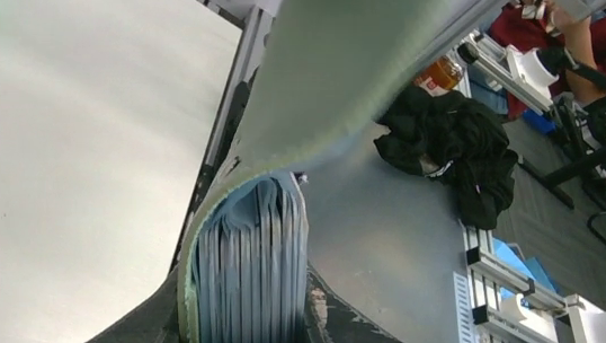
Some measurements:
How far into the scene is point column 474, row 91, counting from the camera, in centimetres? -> About 135.3 centimetres.
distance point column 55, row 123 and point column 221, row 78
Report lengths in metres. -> About 0.272 metres.
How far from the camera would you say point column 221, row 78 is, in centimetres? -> About 72.6 centimetres.
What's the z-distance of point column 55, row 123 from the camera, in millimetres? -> About 517 millimetres.
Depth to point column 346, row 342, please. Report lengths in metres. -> About 0.082 metres.
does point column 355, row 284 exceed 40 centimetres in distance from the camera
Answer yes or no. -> Yes.
